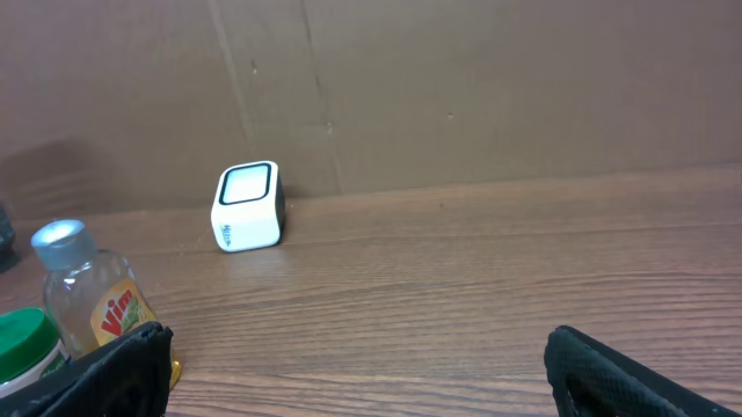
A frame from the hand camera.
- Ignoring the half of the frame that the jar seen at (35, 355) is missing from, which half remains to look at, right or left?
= left
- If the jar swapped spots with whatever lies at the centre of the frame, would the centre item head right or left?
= left
